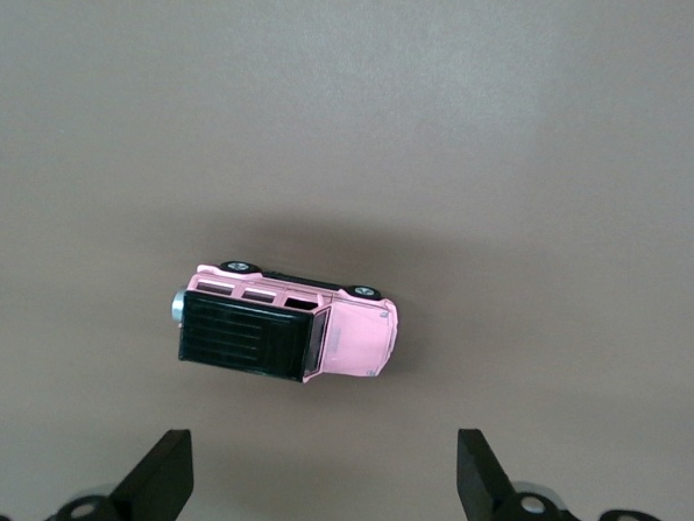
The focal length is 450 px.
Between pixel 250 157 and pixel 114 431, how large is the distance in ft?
0.72

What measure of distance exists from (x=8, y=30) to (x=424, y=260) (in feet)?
0.89

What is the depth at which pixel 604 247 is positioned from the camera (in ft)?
0.91

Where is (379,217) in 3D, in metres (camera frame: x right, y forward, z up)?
(0.020, 0.277, 0.026)

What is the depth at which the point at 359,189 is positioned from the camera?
273 mm

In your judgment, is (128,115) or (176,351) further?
(176,351)

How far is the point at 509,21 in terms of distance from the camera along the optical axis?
0.25 meters

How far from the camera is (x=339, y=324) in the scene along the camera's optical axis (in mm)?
264

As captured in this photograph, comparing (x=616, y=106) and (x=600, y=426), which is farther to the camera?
(x=600, y=426)

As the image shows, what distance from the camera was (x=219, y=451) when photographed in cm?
32.4

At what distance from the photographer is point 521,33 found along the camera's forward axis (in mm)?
248

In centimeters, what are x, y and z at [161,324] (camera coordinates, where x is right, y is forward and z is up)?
(-12.3, 30.0, -4.3)

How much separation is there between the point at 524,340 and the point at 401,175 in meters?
0.14

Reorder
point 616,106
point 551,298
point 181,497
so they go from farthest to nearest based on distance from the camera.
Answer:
point 551,298
point 616,106
point 181,497

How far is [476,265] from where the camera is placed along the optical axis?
0.28 meters

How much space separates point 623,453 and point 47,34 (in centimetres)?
45.5

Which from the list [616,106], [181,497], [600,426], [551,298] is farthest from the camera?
[600,426]

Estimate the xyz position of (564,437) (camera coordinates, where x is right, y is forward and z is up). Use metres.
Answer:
(0.153, 0.311, -0.125)

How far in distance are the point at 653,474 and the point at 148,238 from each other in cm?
38.6

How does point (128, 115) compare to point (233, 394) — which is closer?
point (128, 115)

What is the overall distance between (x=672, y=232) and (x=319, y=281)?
0.22 metres

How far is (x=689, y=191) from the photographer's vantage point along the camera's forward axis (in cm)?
26.6

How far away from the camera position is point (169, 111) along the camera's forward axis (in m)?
0.27
